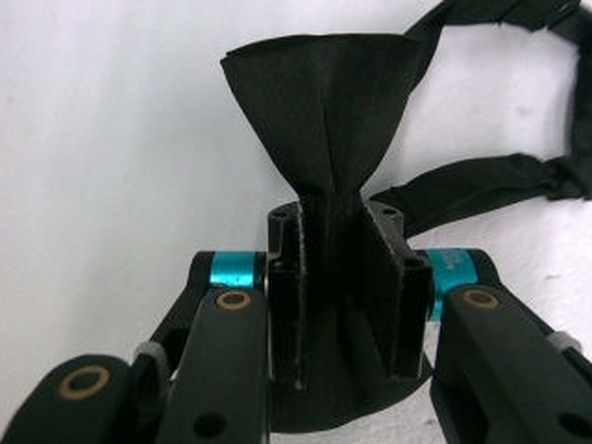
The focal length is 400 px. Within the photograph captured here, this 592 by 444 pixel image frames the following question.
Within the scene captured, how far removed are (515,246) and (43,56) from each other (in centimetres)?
16.1

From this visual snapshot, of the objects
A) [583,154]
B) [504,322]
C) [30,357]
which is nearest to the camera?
[504,322]

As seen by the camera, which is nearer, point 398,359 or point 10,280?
point 398,359

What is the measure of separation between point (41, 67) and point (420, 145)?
122 millimetres

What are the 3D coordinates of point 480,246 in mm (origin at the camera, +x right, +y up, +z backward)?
(58, -8, -128)

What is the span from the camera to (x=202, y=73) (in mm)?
127

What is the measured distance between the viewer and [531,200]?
0.131 meters

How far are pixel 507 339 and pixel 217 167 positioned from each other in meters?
0.091

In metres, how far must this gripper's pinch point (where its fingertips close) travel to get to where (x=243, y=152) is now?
0.039

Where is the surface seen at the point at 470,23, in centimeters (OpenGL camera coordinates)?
(5.9, 6.7, -13.5)

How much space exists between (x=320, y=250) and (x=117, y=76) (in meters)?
0.086

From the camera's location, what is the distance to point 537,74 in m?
0.137

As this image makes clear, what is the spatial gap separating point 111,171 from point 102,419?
8.9 centimetres

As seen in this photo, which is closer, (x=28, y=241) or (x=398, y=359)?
(x=398, y=359)

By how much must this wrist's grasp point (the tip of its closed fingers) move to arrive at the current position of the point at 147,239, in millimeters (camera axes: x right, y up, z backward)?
(-52, 1, -7)

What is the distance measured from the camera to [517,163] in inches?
5.10

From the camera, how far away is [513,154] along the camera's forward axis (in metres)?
0.132

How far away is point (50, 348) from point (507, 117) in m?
0.159

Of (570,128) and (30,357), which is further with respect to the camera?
(570,128)

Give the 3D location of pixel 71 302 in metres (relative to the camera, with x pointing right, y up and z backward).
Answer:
(-0.065, -0.023, -0.116)

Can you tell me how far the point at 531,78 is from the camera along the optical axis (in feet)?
0.447

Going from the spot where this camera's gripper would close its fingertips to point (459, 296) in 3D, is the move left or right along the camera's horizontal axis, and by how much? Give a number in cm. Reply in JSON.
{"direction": "right", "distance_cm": 2.2}

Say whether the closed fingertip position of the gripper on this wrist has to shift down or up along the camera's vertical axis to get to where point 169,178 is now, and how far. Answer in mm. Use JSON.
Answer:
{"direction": "up", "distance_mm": 20}

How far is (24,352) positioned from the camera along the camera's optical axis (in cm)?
11.3

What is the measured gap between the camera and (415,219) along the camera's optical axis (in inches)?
4.06

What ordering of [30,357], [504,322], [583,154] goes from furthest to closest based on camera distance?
[583,154]
[30,357]
[504,322]

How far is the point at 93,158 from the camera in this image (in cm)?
12.1
